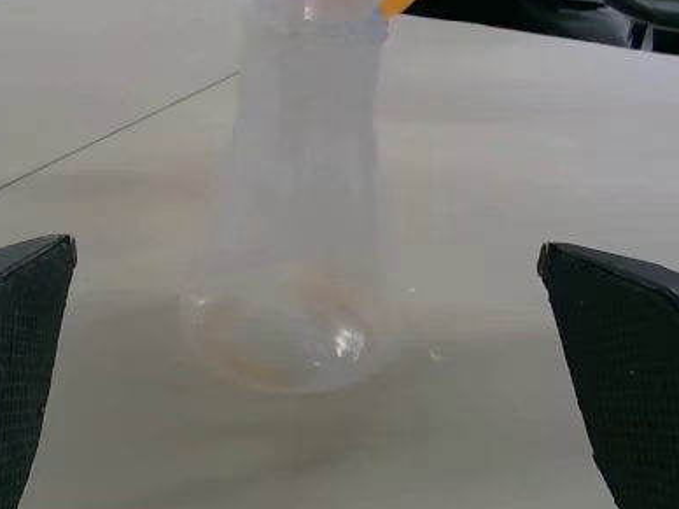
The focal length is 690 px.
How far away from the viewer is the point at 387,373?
9.94 inches

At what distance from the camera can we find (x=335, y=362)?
0.25 metres

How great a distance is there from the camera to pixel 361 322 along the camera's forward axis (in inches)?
10.61

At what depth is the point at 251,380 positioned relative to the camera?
242 millimetres

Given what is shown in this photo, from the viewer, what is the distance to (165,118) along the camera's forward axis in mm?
453

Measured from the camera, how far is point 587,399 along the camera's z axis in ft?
0.31

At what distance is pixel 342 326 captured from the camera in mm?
267

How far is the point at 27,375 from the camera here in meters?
0.08

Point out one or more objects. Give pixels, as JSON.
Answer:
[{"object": "bottle", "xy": [287, 217]}]

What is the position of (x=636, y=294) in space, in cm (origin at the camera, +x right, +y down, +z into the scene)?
(3.4, 0.5, 8.3)

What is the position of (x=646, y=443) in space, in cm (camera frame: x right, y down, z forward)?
(3.4, 2.1, 8.1)
